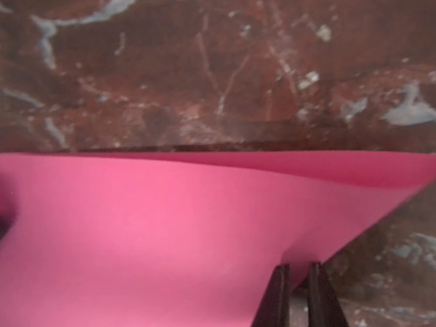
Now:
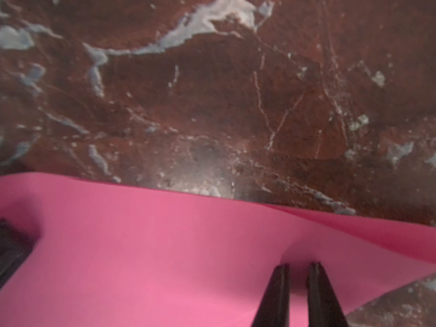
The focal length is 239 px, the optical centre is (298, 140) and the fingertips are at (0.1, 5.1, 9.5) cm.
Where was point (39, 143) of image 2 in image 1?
out of view
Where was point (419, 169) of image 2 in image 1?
[375, 126]
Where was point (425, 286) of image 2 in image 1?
[393, 253]
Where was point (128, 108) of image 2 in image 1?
[79, 79]
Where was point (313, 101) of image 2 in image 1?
[259, 60]
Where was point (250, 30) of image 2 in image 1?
out of view
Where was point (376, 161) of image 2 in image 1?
[329, 120]
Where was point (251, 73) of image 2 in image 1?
[195, 35]
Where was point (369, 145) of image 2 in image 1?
[321, 103]
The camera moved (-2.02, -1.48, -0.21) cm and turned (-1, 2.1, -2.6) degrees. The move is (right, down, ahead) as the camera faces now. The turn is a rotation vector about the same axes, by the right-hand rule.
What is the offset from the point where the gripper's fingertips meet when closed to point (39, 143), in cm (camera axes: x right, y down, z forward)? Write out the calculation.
In image 1: out of view, so can't triangulate
Depth ~ 8.6 cm
Right of the camera = (x - centre x) * depth / focal length = (39 - 298) * 8.6 / 239 = -9.3 cm
Down from the camera = (y - centre y) * depth / focal length = (143 - 140) * 8.6 / 239 = 0.1 cm
Offset = (right, down, depth) - fingertips = (-9.3, 0.1, 8.6) - (0.1, 5.1, 9.5) = (-9.4, -5.0, -0.9) cm
Between the fingers? no
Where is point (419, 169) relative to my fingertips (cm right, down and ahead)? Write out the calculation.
In image 1: (375, 126)
Lens distortion: small
With the camera's turn undone = (375, 126) rotated by (1, -2.1, 2.6) degrees = (366, 125)
Parallax in x = 366 - 419 = -53 px
Pixels from centre = 366 - 298 = 68 px
Depth = (focal length * move right - pixels from centre * move ahead) / parallax = (239 * (-2.02) - 68 * (-0.21)) / (-53) = (-482.78 - (-14.28)) / (-53) = -468.5 / (-53) = 8.8 cm
Right of the camera = (x - centre x) * depth / focal length = (419 - 298) * 8.8 / 239 = 4.5 cm
Down from the camera = (y - centre y) * depth / focal length = (169 - 140) * 8.8 / 239 = 1.1 cm
Offset = (right, down, depth) - fingertips = (4.5, 1.1, 8.8) - (0.1, 5.1, 9.5) = (4.4, -4.0, -0.7) cm
Between the fingers? no
